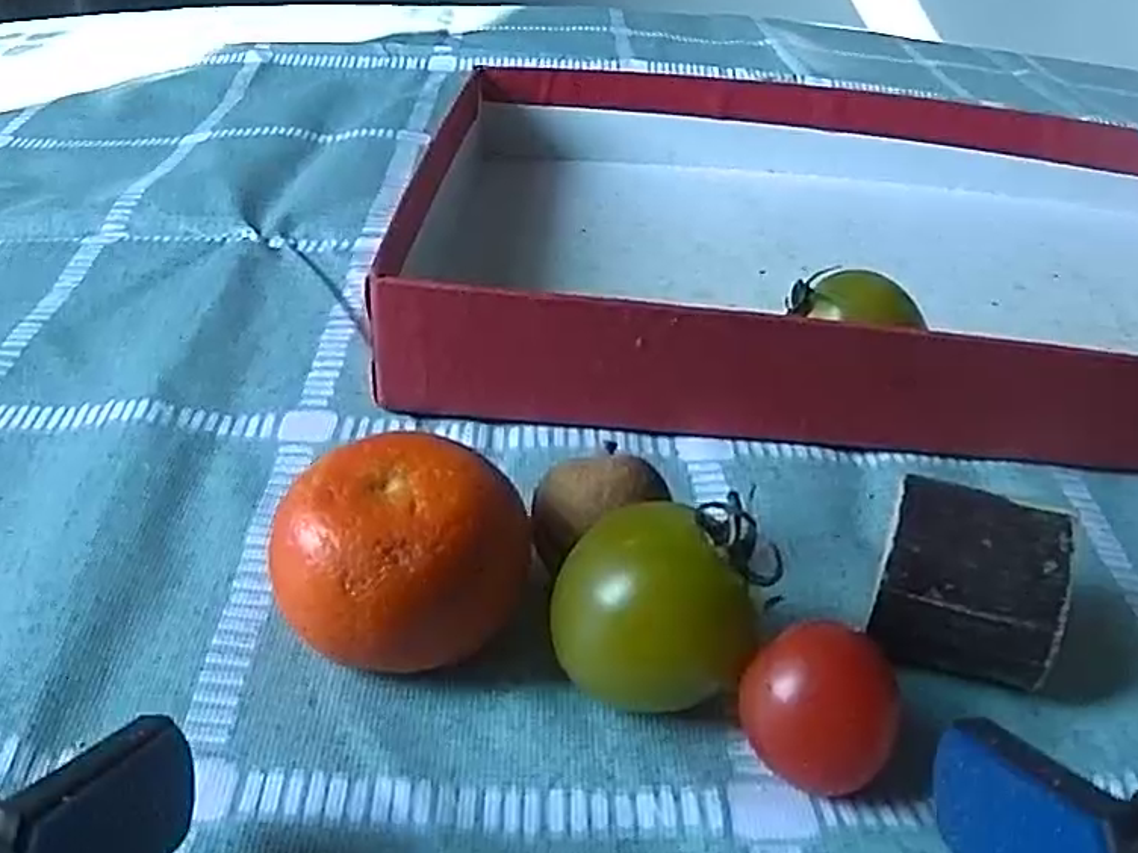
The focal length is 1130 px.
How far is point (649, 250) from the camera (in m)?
0.336
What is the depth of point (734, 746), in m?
0.179
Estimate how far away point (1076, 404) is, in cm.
24.1
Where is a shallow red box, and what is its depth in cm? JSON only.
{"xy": [902, 387], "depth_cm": 24.2}
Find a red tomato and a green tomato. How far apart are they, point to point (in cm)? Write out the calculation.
Red tomato: pixel (819, 707), depth ≈ 16.2 cm
Green tomato: pixel (852, 297), depth ≈ 24.8 cm
Difference in the image plane ≈ 7.8 cm
Depth difference = 24.8 - 16.2 = 8.6 cm
Total distance = sqrt(difference in the image plane^2 + depth difference^2) = sqrt(7.8^2 + 8.6^2) = 11.6 cm
